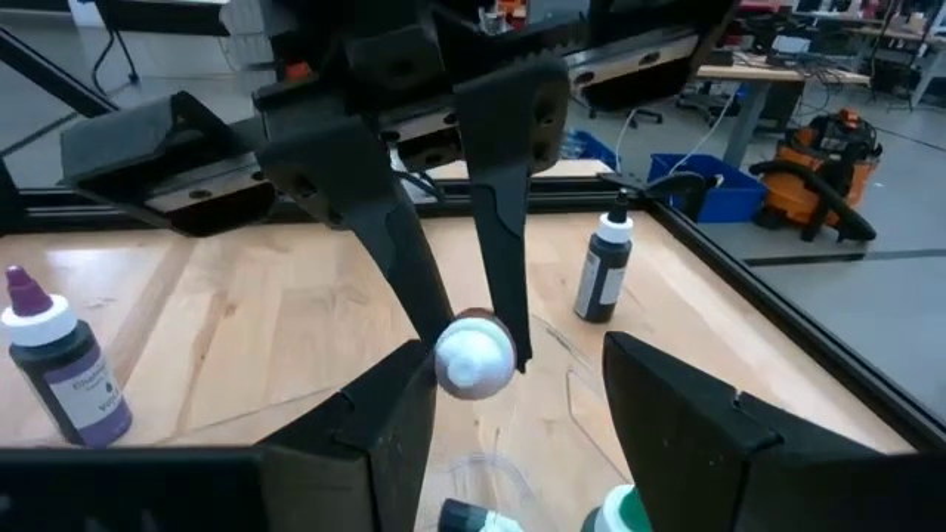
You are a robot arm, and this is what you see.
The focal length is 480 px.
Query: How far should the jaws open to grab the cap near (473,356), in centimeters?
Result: 2.0
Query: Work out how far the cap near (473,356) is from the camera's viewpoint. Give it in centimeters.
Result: 10.4
